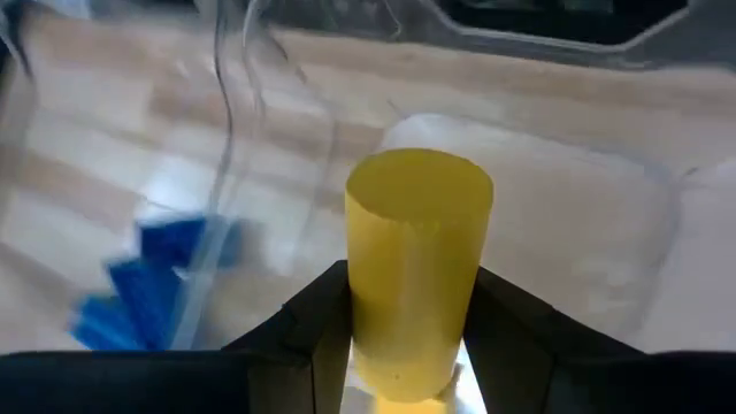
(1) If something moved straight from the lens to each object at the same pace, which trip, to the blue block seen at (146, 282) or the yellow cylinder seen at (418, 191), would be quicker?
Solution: The yellow cylinder
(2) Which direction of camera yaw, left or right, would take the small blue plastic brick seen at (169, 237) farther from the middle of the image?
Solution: Right
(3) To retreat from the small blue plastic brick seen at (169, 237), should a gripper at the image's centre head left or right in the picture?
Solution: Right
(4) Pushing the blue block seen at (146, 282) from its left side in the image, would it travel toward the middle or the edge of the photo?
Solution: The middle
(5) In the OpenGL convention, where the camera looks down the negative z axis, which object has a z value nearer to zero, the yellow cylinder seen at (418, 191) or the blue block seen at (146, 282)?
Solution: The yellow cylinder
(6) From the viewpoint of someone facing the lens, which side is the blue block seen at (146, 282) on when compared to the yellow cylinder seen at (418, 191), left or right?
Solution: Right
